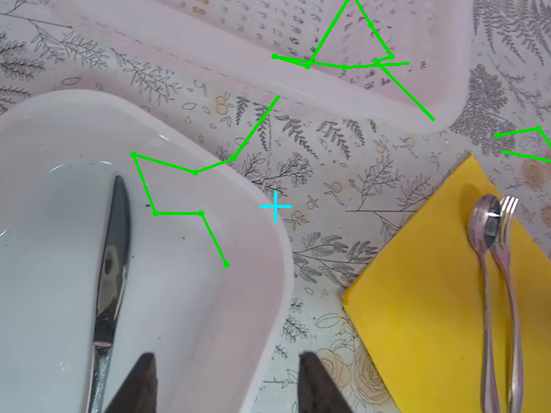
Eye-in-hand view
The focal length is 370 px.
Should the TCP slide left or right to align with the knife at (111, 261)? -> left
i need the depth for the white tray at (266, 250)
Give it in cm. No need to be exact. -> 21 centimeters
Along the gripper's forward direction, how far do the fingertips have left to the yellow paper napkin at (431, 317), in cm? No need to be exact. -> 14 centimeters
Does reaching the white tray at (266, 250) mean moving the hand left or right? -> right
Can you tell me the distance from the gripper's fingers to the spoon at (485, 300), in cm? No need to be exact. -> 30 centimeters
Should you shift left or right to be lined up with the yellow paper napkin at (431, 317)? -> right
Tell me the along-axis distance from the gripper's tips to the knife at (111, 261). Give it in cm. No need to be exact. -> 12 centimeters
